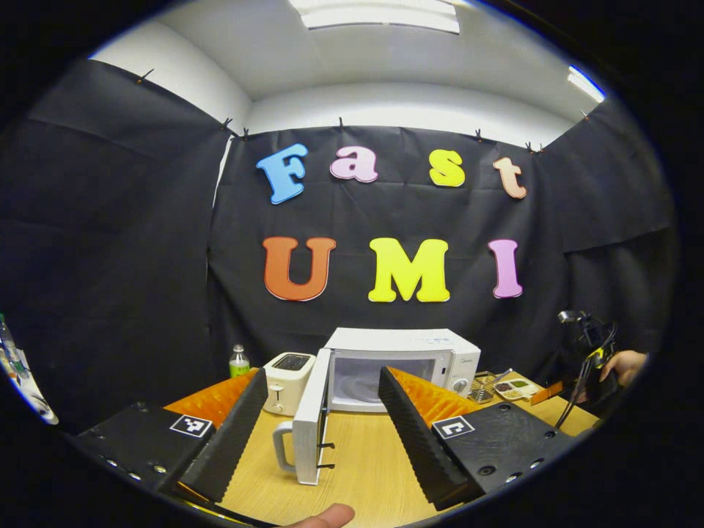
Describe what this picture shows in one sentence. A two-jawed gripper is held over a wooden table with kitchen items on it, including a white microwave, in front of a black curtain decorated with colourful letters.
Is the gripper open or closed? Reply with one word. Open
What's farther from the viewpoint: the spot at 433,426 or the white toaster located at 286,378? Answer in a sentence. In terms of distance to the camera, between the spot at 433,426 and the white toaster located at 286,378 the larger belongs to the white toaster located at 286,378.
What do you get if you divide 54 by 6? 54 divided by 6 is 9.
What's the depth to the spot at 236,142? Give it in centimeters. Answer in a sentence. The camera is separated from the spot at 236,142 by 98.4 cm.
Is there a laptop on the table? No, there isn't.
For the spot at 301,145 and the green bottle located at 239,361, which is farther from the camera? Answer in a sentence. Comparing the spot at 301,145 with the green bottle located at 239,361, the object at greater depth is the spot at 301,145.
